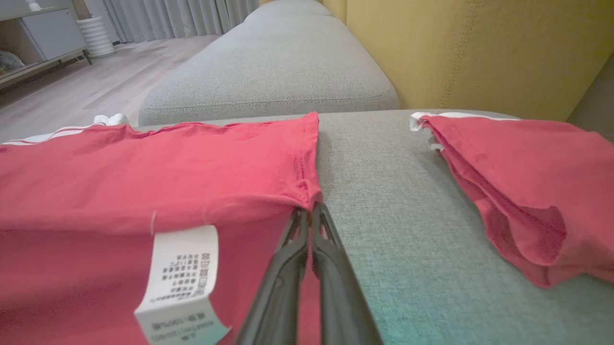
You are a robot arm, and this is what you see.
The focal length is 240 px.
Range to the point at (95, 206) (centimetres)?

16.4cm

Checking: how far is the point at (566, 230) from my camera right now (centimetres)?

10.5cm

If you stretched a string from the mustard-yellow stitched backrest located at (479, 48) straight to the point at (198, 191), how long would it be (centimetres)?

46.4cm

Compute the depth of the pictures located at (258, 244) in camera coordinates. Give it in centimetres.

I don't see any pictures in this image.

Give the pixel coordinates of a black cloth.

I'd need a view that shows the black cloth, and this one doesn't.

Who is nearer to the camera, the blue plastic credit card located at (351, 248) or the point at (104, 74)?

The camera can't see the blue plastic credit card from here.

